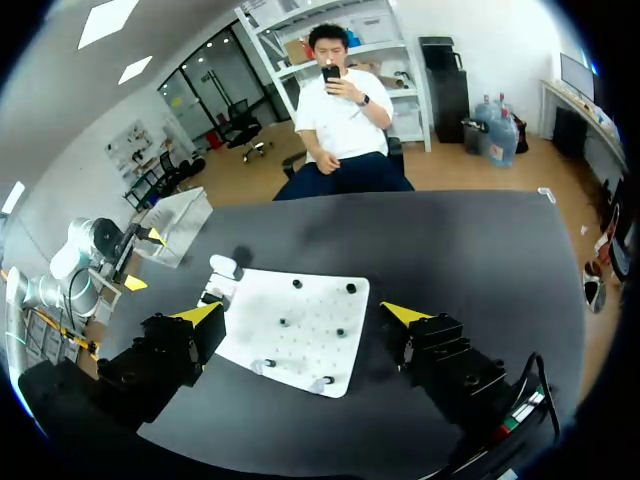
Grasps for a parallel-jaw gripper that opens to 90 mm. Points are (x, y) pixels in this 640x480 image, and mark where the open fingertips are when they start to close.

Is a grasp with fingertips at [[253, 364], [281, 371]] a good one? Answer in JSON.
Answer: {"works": true}

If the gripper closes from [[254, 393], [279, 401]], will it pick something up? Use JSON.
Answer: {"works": false, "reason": "misses"}

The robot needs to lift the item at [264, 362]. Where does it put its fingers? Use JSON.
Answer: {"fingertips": [[262, 385], [270, 348]]}

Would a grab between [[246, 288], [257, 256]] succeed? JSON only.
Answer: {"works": false, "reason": "misses"}

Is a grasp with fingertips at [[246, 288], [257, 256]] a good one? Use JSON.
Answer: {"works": false, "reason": "misses"}

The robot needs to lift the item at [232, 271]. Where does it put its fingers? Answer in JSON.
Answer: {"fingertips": [[221, 286], [235, 255]]}

